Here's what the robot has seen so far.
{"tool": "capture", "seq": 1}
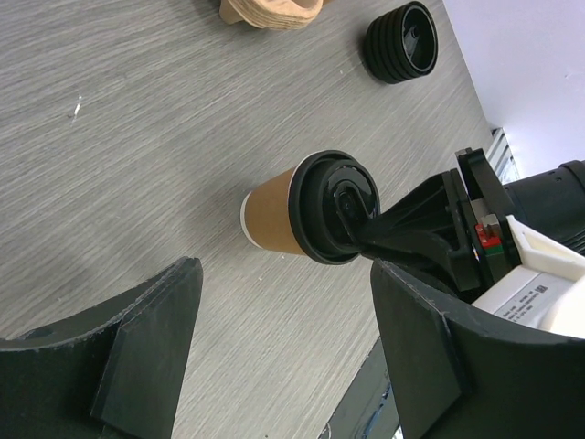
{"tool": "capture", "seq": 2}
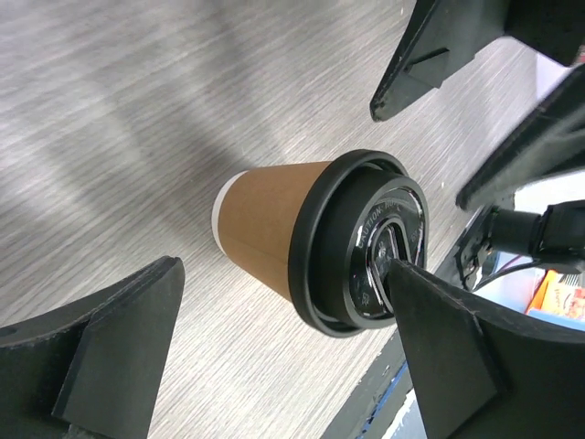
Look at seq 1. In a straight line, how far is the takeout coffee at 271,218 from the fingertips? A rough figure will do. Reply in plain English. 13 centimetres.
